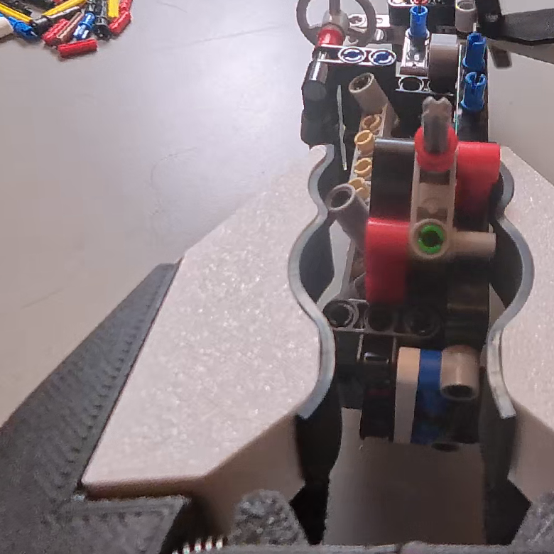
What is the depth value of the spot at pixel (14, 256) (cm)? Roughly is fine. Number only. 22
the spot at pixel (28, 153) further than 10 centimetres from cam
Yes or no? yes
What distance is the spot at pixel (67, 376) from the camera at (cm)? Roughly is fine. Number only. 9
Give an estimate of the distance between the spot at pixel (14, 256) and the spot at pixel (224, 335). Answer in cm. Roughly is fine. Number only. 16
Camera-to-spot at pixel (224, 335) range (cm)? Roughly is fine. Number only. 9
